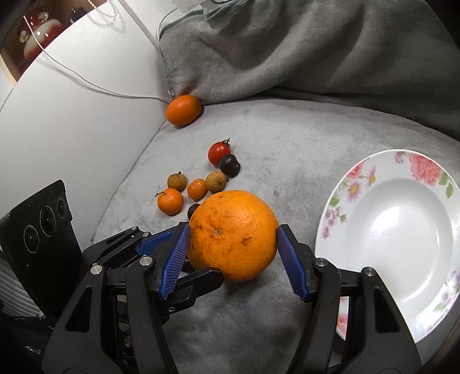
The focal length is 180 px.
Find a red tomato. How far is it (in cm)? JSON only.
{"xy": [221, 148], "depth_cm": 23.3}
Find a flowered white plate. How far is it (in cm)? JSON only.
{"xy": [371, 211], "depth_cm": 12.3}
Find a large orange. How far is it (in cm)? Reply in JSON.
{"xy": [233, 226], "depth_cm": 10.9}
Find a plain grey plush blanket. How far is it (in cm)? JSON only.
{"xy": [336, 56], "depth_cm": 15.4}
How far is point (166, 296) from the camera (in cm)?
6.3
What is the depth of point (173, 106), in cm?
32.8
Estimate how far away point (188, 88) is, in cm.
34.2
